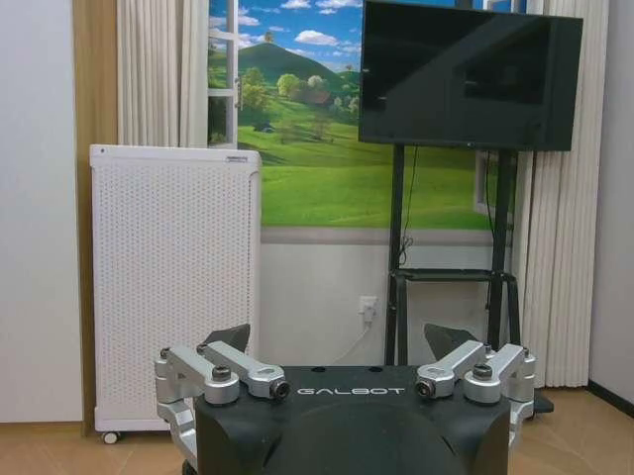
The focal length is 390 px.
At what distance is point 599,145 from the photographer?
178.6cm

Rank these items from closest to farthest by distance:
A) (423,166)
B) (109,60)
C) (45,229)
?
(45,229) < (109,60) < (423,166)

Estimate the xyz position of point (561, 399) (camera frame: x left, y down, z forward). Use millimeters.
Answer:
(-1131, 734, 1800)

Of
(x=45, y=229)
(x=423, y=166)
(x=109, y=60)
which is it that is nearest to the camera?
(x=45, y=229)

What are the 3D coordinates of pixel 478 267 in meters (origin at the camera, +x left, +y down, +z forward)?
(-0.801, 0.128, 1.941)

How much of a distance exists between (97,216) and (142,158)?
24.4cm

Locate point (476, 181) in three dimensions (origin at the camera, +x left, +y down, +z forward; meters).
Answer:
(-0.774, -0.296, 1.899)

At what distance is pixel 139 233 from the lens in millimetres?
1306

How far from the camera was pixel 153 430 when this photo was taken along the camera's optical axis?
57.31 inches

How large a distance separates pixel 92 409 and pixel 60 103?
1.076 metres

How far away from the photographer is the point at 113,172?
1.282m

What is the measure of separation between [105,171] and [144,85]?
534 millimetres

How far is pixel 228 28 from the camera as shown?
1760mm

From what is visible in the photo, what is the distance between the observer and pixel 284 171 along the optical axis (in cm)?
183.4

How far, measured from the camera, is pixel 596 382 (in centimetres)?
184.2

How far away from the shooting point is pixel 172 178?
129.7cm

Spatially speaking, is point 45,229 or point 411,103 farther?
point 411,103

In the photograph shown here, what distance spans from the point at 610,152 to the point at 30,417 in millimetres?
2607

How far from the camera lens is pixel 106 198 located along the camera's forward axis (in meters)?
1.288

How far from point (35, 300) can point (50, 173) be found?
1.430ft

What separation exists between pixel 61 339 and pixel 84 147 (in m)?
0.672

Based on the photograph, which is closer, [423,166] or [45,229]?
[45,229]
